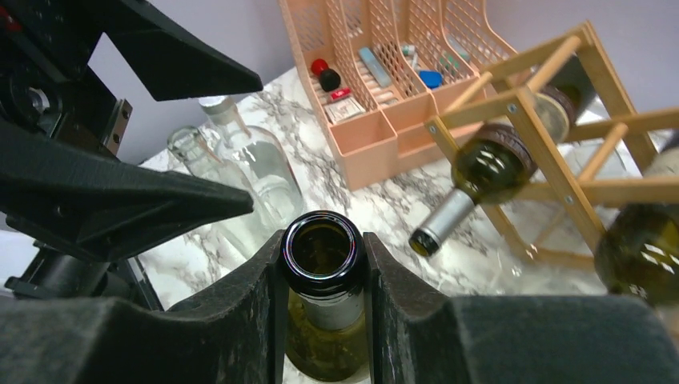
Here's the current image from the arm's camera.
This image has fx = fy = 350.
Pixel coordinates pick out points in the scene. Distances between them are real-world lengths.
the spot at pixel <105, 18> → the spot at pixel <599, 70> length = 41.2 centimeters.
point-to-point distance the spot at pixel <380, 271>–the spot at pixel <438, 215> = 23.9 centimeters.
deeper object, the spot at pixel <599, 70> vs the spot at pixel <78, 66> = The spot at pixel <599, 70>.
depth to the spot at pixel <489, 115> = 32.7 centimeters.
